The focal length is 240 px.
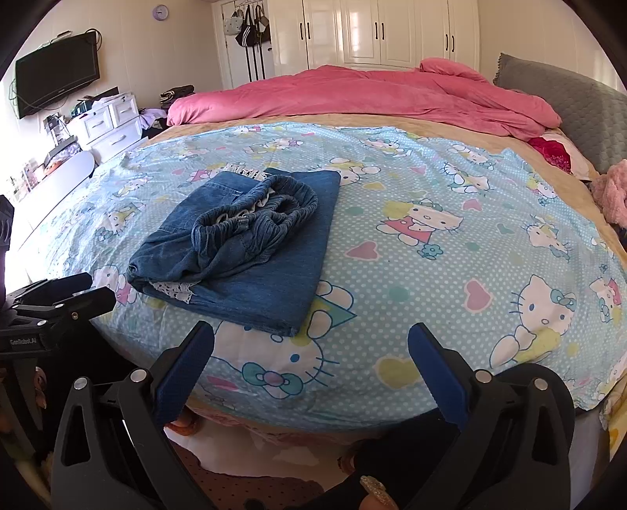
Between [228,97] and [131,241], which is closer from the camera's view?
[131,241]

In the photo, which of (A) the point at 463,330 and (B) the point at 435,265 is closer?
(A) the point at 463,330

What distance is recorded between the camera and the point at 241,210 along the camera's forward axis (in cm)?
19.5

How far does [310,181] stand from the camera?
0.30 metres

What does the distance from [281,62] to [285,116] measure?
2.22m

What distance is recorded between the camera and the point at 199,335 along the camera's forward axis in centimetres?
9.3

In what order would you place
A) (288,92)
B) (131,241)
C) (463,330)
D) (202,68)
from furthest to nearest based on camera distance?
(202,68) → (288,92) → (131,241) → (463,330)

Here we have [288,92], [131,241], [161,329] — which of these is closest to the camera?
[161,329]

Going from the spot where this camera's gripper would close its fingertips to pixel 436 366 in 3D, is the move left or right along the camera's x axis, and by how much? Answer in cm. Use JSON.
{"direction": "right", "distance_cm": 4.7}

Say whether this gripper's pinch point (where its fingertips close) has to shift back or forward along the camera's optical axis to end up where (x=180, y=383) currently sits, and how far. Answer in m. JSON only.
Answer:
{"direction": "back", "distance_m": 0.058}

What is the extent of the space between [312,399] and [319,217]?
179mm

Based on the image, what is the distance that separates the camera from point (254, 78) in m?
2.66

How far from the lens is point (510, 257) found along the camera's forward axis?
195 mm

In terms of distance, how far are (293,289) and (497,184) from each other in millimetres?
412

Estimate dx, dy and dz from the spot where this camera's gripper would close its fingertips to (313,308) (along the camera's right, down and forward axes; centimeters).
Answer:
(0.0, 0.4, 6.1)

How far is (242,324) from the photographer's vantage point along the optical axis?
18.5 cm

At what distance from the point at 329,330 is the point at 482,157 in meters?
0.53

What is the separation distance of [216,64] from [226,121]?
2.93 metres

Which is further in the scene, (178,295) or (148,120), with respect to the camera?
(148,120)

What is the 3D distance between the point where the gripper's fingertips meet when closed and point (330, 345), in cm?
5.5

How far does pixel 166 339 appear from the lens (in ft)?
0.62

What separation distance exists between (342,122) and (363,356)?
2.099 ft

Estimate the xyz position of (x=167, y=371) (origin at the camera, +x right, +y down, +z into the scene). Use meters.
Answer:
(-0.051, 0.040, 0.067)

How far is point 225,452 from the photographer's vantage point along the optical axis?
17.09 inches

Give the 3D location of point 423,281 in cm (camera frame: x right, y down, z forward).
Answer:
(9.6, 2.0, 19.0)

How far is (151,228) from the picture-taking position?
0.29m

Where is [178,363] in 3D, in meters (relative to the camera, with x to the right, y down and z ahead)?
(-0.050, 0.039, 0.073)
